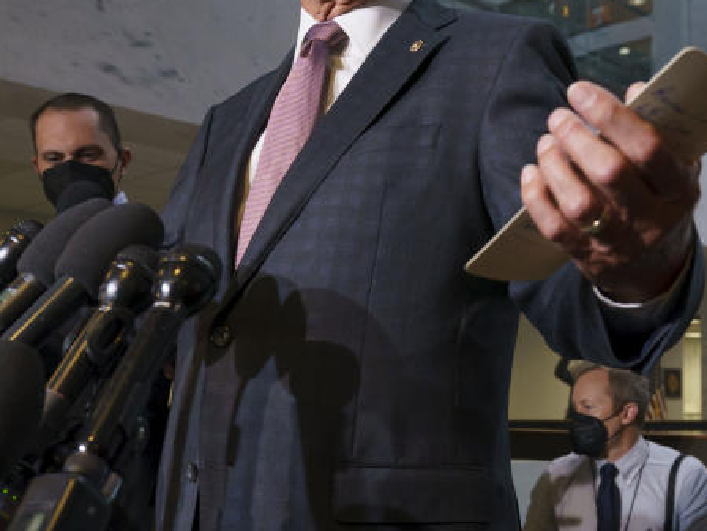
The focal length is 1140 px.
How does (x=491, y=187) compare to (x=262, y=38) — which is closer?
(x=491, y=187)

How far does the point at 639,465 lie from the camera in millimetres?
3026

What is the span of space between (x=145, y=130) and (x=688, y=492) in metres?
2.58

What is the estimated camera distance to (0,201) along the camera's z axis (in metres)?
7.31

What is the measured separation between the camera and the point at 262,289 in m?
0.90

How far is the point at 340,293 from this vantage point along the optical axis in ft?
2.86

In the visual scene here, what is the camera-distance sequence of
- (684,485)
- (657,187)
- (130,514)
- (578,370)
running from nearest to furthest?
(657,187) → (130,514) → (684,485) → (578,370)

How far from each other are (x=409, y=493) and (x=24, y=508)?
315 mm

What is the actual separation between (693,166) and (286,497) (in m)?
0.40

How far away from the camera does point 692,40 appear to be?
7.70m

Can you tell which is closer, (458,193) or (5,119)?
(458,193)

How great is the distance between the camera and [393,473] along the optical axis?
838mm

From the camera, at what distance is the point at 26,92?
12.7 feet

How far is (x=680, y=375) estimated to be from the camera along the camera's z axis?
12321 millimetres

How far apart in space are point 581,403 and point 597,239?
9.47ft

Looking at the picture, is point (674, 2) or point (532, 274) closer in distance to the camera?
point (532, 274)

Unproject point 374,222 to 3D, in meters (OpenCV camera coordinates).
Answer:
(0.02, -0.03, 0.88)

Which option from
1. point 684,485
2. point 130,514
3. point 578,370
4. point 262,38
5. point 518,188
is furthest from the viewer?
point 262,38

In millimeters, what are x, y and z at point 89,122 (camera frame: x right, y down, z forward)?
(-647, -350, 2747)

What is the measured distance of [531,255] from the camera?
2.25 ft

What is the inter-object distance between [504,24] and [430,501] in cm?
40

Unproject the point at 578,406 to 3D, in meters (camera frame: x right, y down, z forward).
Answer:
(0.67, 0.42, 3.46)

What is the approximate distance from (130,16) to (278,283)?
3.43m
